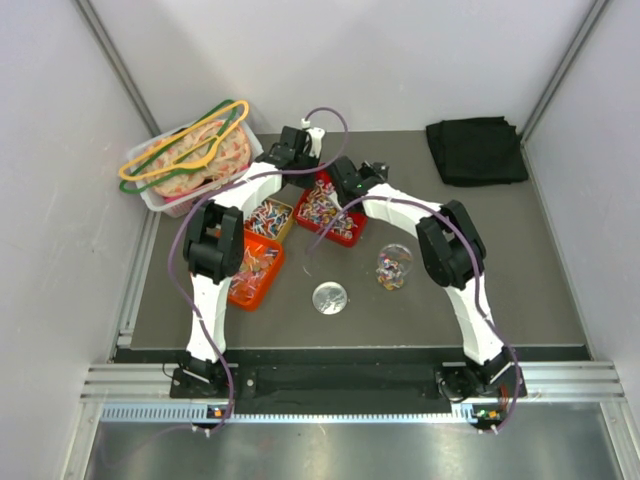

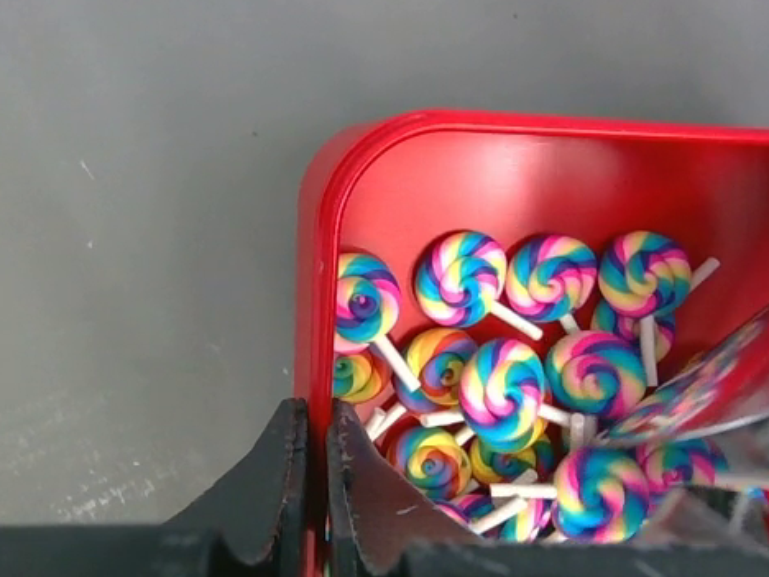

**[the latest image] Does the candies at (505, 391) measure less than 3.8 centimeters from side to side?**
Yes

